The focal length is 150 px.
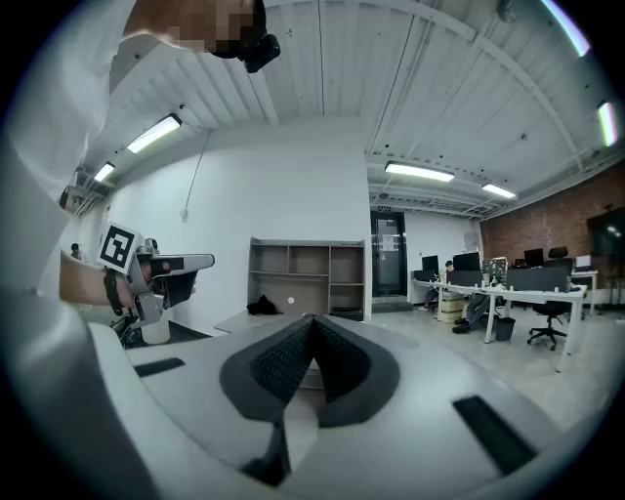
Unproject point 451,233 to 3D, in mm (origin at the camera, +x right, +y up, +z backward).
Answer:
(4399, 321, -3704)

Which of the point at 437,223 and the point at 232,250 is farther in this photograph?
the point at 437,223

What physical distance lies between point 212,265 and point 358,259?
1.076 meters

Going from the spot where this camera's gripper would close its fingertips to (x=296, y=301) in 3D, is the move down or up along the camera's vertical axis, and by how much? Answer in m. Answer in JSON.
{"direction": "down", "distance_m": 0.411}

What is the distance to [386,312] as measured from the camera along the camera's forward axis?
10.500 feet

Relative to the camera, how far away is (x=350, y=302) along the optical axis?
1112 mm

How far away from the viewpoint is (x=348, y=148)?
4.396 ft

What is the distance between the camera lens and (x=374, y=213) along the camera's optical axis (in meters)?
4.073

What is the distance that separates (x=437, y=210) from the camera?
11.692ft

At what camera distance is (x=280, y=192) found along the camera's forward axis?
1291 millimetres

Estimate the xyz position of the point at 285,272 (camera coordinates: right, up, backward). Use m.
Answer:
(-0.211, -0.213, -1.055)

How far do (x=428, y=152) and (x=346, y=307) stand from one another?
269.9cm

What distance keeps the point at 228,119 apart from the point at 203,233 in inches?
63.11

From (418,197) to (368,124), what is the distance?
2.867 meters

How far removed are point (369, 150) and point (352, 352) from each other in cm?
267.9

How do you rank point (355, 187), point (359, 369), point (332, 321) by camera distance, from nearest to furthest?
point (359, 369) → point (332, 321) → point (355, 187)

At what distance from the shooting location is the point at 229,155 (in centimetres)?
142.4

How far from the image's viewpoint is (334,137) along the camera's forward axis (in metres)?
1.375

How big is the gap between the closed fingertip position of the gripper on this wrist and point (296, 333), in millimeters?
24

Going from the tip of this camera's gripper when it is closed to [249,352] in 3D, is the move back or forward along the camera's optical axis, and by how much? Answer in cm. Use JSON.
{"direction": "back", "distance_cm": 5.1}

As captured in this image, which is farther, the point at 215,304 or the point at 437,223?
the point at 437,223

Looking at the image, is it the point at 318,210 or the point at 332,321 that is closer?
the point at 332,321

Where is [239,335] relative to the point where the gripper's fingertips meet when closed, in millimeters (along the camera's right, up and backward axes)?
(-35, 1, 36)

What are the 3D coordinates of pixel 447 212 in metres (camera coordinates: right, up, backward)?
(4.072, 0.963, -3.537)

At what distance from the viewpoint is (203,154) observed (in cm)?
147.4

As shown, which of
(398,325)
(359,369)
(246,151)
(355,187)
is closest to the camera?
(359,369)

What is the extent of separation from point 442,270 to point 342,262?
3140 mm
